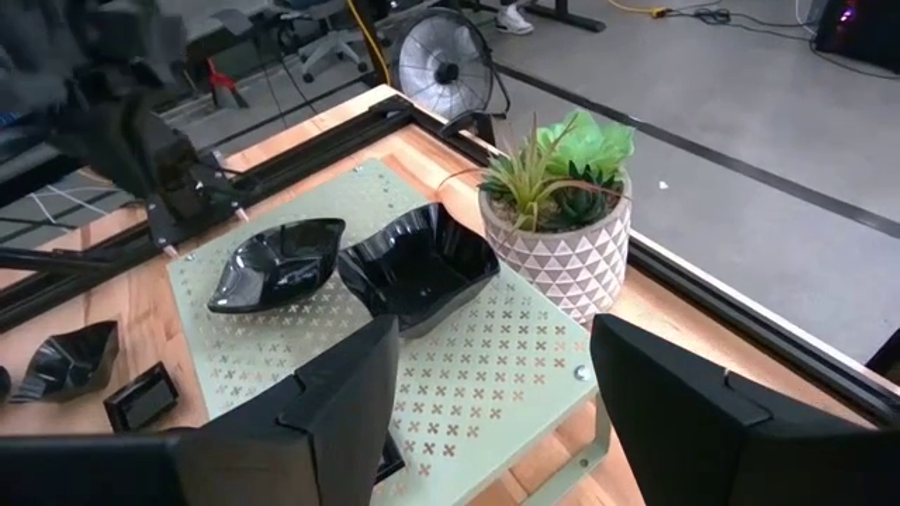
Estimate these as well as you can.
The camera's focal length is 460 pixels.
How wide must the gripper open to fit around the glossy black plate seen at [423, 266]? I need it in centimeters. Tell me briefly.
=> About 8.3 cm, judging by the image.
